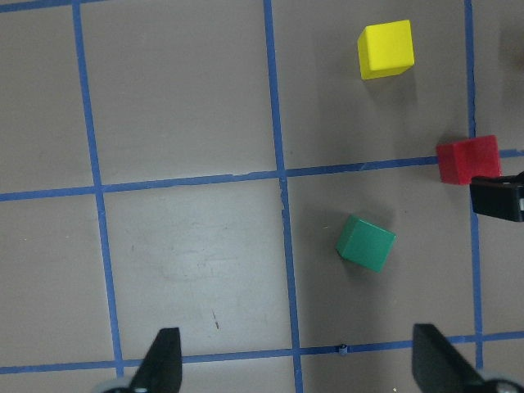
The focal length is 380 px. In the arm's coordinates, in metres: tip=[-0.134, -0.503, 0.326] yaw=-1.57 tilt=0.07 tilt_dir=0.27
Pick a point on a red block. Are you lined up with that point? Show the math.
Red block: pixel (468, 159)
Spot straight below the gripper: (281, 231)
Offset right in the picture ≈ 0.212 m
Offset up in the picture ≈ 0.086 m
Picture right, in the arm's axes = (cos(yaw), sin(yaw)) = (cos(-1.57), sin(-1.57)) = (0.001, -1.000)
Picture up, in the arm's axes = (-sin(yaw), cos(yaw)) = (1.000, 0.001)
Move = offset right × picture right + offset up × picture up = 0.212 × (0.001, -1.000) + 0.086 × (1.000, 0.001) = (0.086, -0.212) m
New position = tip + move = (-0.134, -0.503) + (0.086, -0.212) = (-0.048, -0.715) m
Distance to move = √(0.086² + (-0.212)²) = 0.229 m
Lined up (within 0.02 m)? 0.229 ≥ 0.02, so no
